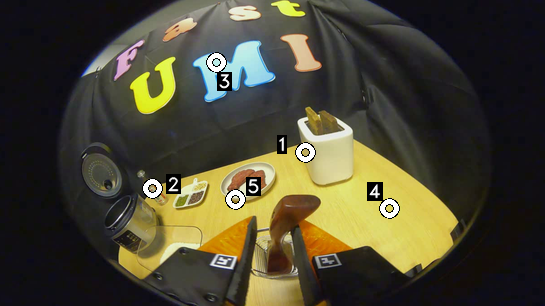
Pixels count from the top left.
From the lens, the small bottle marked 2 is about 43.8cm away.
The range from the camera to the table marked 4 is 22.8cm.
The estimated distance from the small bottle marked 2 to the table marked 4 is 81.0cm.
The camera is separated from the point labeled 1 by 42.2cm.
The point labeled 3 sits 52.9cm from the camera.
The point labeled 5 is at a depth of 41.2cm.
